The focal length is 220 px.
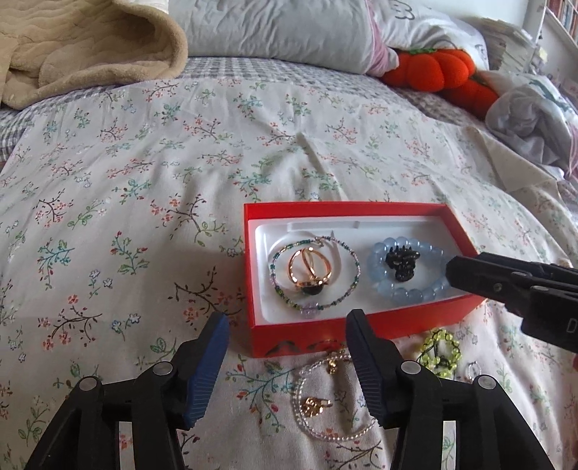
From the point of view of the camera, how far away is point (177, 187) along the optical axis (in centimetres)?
25.8

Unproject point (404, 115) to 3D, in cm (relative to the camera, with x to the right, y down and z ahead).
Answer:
(22.9, -25.6, 45.1)

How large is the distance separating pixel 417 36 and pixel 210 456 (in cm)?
107.4

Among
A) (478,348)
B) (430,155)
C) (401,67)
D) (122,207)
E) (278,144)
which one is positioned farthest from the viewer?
(401,67)

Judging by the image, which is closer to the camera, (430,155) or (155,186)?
(155,186)

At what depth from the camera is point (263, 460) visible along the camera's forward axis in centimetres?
12.2

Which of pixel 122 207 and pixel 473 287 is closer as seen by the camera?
pixel 473 287

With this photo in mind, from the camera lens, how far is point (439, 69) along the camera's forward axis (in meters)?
0.589

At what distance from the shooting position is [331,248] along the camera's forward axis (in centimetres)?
19.2

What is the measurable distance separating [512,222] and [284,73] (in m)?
0.529

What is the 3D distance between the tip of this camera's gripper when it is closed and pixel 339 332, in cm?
3.9

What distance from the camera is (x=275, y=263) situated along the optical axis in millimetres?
180

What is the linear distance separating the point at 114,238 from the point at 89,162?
170 mm

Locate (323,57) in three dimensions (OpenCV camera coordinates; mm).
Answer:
(91, -507, 593)

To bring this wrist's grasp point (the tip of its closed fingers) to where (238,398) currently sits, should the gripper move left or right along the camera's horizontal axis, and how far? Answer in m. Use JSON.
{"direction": "left", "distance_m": 0.033}

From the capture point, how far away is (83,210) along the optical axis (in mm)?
213

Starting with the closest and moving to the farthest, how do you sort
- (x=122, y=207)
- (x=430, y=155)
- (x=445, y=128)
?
(x=122, y=207) → (x=430, y=155) → (x=445, y=128)

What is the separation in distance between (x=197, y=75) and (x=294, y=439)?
20.93 inches

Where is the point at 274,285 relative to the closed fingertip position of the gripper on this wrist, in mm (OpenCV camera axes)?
(-9, -8, 36)

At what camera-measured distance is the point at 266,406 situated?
147mm

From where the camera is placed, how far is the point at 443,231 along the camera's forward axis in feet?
0.678

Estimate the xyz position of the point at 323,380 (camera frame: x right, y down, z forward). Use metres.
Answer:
(0.023, 0.095, 0.165)

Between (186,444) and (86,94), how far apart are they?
577mm

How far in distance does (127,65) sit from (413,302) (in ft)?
1.858

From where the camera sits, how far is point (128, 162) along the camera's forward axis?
0.281 meters

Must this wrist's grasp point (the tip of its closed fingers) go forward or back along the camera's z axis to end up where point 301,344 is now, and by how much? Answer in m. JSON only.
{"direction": "forward", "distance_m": 0.025}

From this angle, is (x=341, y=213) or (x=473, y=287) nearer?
(x=473, y=287)
